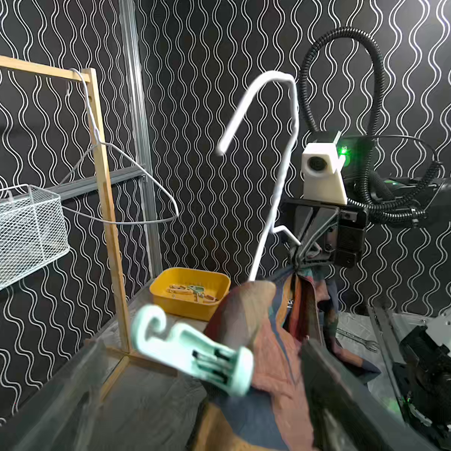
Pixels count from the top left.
Input: Compute the lateral displacement of the mint clothespin at (x=217, y=363) from the center of the fingertips. Tell me briefly.
Output: My estimate is 0.6cm right.
Input: camera to the mint clothespin at (x=217, y=363) distance pls
Tell me briefly.
Output: That's 10.2cm.
